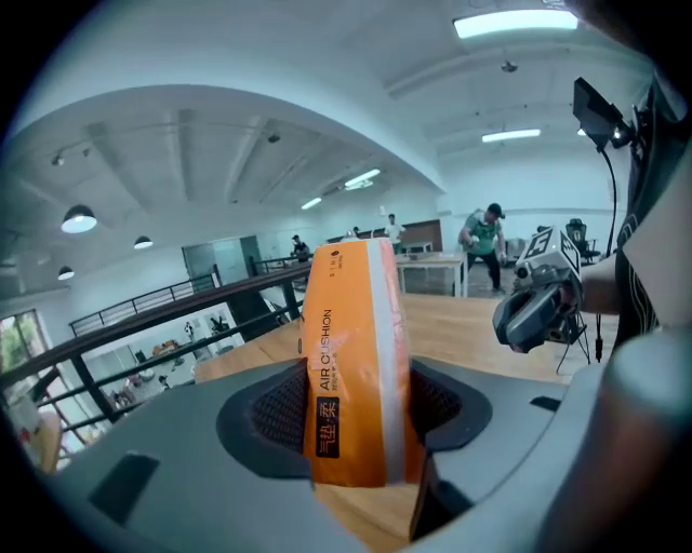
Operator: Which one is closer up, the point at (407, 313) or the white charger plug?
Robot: Can't see any white charger plug
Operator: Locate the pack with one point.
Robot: (355, 362)
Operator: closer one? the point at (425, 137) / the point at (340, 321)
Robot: The point at (340, 321)
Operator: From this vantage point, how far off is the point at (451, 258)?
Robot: 6.0 ft
